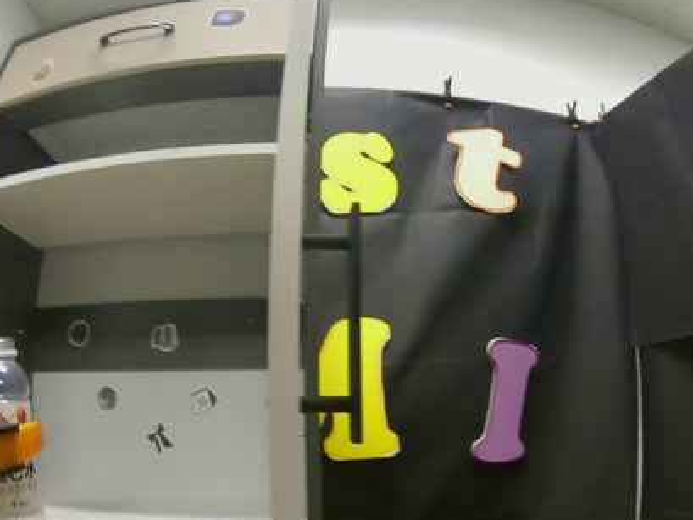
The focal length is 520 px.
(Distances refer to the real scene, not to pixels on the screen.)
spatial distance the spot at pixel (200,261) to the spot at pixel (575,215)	0.872 meters
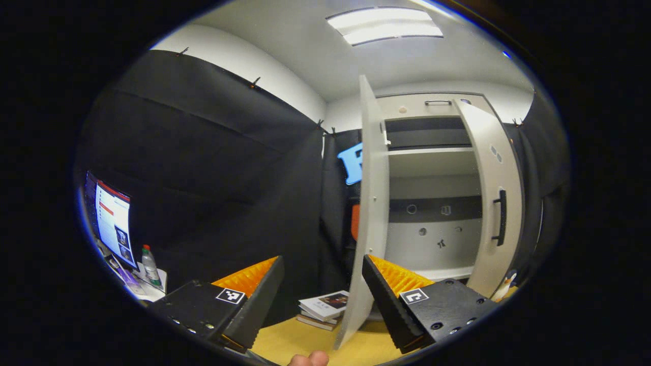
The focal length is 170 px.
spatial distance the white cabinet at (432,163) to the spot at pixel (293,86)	1.571 meters
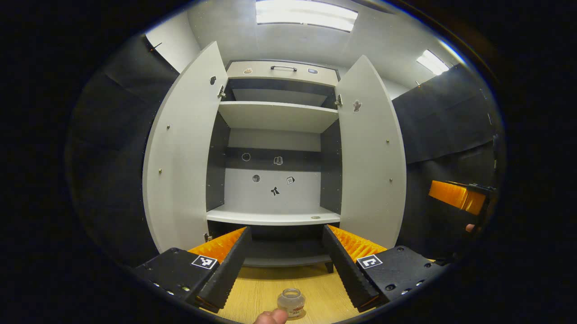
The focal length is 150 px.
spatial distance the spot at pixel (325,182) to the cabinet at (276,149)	0.284 meters
